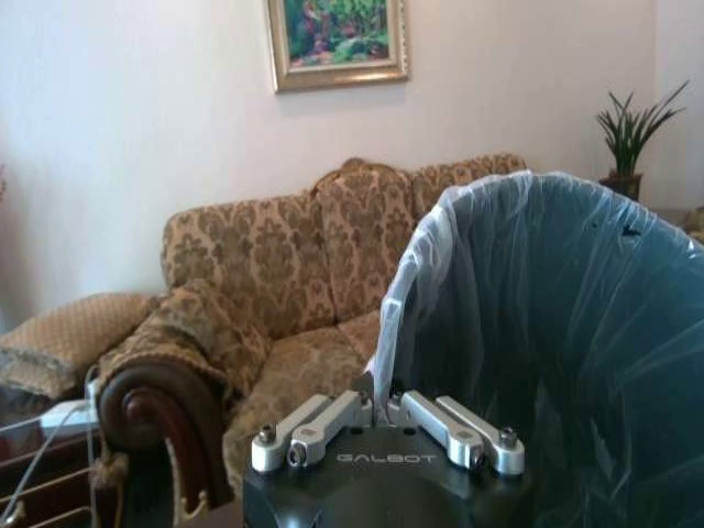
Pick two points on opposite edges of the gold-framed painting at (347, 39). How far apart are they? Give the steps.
Physical size ≈ 78.0 cm
Opposite edges: (270, 46), (405, 34)
Size in the image = √((405 - 270)² + (46 - 34)²) = 136 px
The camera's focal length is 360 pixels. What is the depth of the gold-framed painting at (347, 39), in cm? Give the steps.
Depth = focal length × physical size / size in the image = 360 × 78.0 / 136 = 206.5 cm
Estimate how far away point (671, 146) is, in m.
2.774
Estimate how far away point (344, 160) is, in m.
2.074
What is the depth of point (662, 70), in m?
2.753
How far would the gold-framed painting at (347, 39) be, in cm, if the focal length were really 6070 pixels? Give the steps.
Depth = focal length × physical size / size in the image = 6070 × 78.0 / 136 = 3481.3 cm
